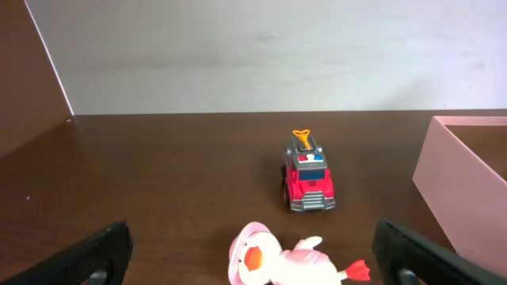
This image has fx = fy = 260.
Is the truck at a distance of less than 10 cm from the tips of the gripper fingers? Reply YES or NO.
NO
